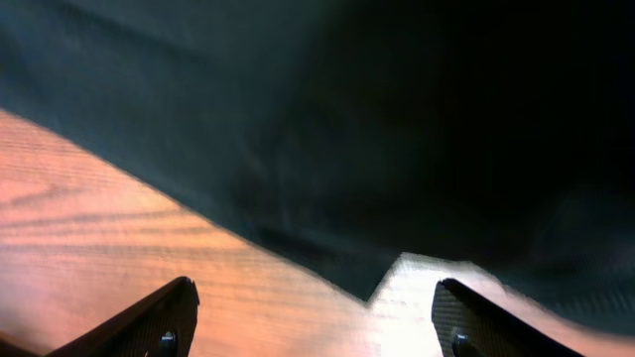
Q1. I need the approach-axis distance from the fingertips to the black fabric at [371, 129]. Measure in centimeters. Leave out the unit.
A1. 3.3

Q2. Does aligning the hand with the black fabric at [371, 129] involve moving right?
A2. yes

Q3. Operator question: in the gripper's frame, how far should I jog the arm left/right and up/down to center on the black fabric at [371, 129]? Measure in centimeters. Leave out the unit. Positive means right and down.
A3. 1.9, -4.1

